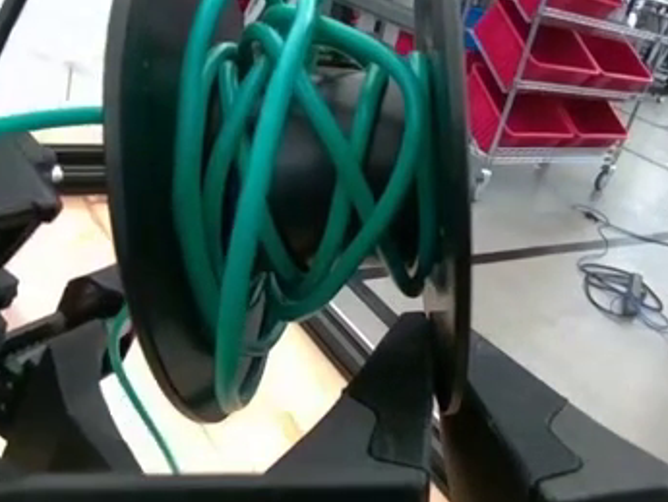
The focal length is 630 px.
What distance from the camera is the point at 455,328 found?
0.253 ft

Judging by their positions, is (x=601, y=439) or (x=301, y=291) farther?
(x=301, y=291)

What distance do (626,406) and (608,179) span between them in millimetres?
2451

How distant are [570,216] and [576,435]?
3320 millimetres

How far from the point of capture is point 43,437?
0.727 feet

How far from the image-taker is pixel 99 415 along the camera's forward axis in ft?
0.713

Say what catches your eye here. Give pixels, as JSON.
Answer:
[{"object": "black spool", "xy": [277, 175]}]

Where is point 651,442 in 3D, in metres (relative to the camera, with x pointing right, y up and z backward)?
(0.881, -0.531, -1.681)

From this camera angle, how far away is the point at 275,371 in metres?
0.430

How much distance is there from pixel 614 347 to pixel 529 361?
0.401 m

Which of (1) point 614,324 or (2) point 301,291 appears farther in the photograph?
(1) point 614,324

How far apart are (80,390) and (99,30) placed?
1684 mm

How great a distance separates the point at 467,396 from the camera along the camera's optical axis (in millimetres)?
80

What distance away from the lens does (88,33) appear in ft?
5.514

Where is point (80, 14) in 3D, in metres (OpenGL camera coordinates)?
(-0.648, 0.608, -1.631)

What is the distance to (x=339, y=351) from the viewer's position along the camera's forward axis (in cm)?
44.3

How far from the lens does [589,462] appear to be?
5.9 cm

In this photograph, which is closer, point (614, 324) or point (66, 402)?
point (66, 402)
